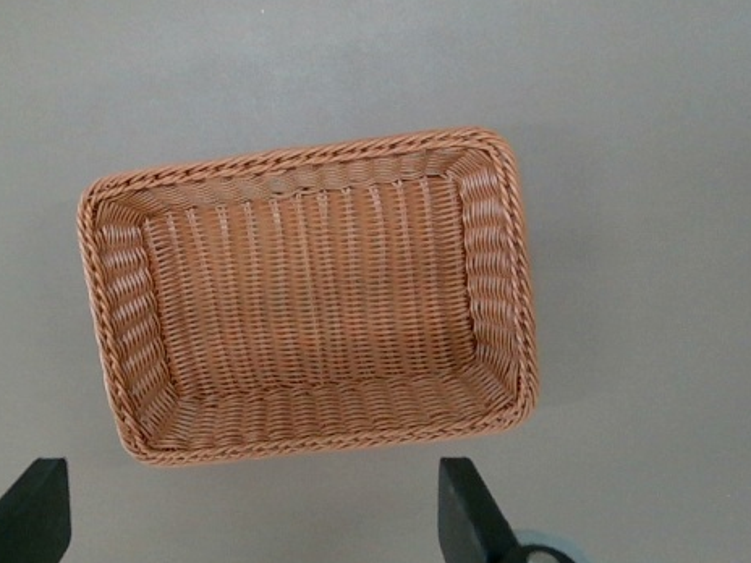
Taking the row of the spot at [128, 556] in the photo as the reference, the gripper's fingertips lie above it.
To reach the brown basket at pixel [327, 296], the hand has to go right.
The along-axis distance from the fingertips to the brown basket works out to 15.1 inches.
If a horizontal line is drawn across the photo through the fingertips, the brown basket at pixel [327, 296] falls above it.
